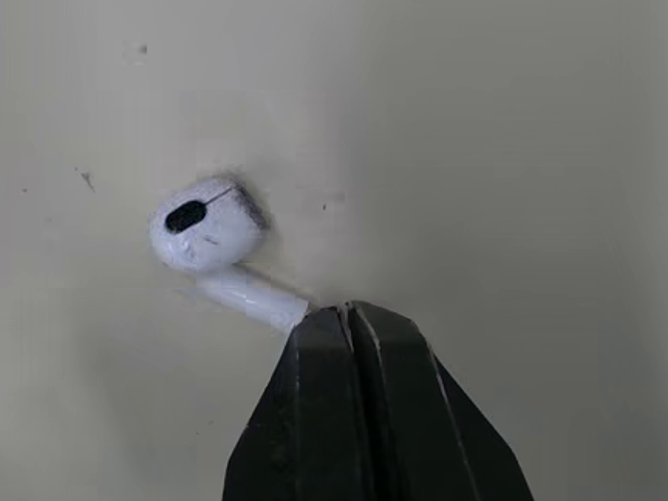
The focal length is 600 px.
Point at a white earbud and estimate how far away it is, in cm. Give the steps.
Location: (207, 228)
Edges: (202, 291), (267, 226)
Apparent span = √((267 − 202)² + (291 − 226)²) = 92 px
True span ≈ 1.6 cm
Depth = focal length × true span / apparent span = 600 × 1.6 / 92 = 10.4 cm
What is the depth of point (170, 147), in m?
0.098
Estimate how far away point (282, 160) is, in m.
0.099
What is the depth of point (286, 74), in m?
0.097
